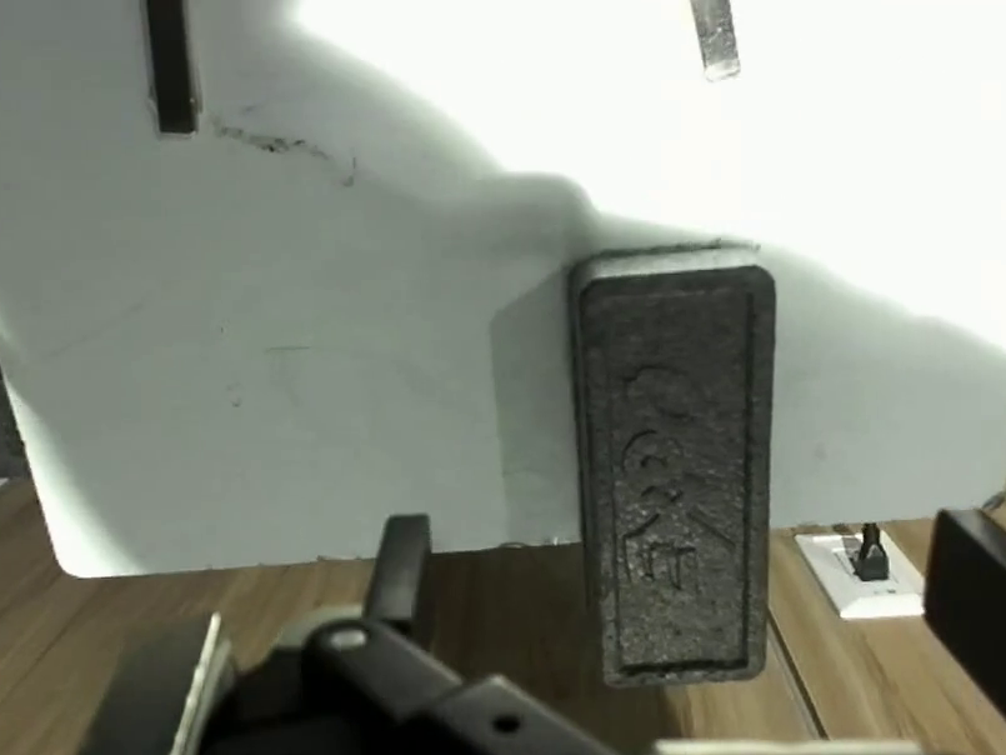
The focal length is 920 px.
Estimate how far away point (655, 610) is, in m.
0.261
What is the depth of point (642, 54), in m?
0.235
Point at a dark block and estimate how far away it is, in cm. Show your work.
Location: (677, 475)
Opposite edges: (672, 251), (672, 684)
Size in pixels = 684 − 251 = 433 px
Actual size ≈ 12.4 cm
Depth = focal length × actual size ÷ size in pixels = 920 × 12.4 ÷ 433 = 26.3 cm
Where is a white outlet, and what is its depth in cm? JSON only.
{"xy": [871, 599], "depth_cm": 76.2}
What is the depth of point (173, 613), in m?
0.830
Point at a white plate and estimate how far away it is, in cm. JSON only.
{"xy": [321, 350], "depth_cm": 26.7}
